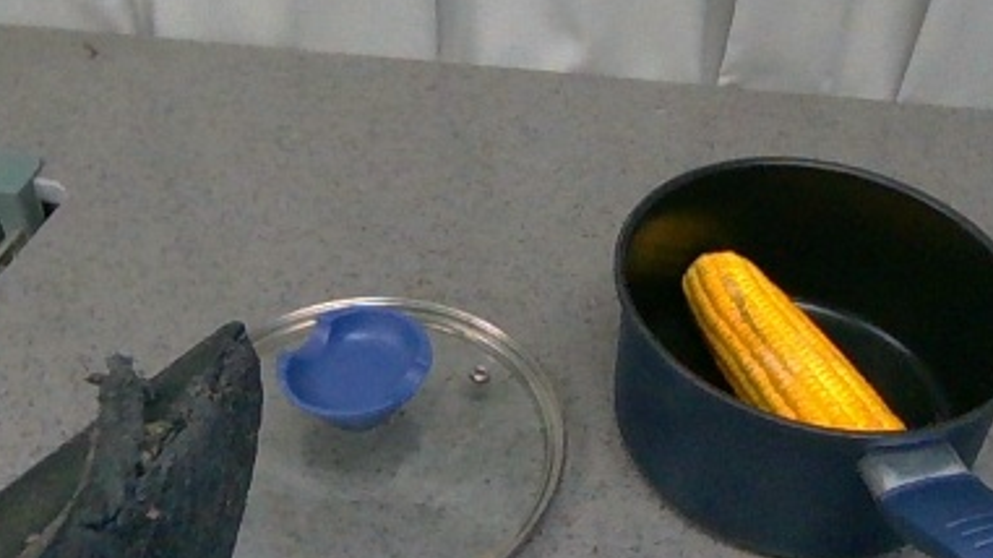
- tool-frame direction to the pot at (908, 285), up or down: Down
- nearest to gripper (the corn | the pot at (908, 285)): The corn
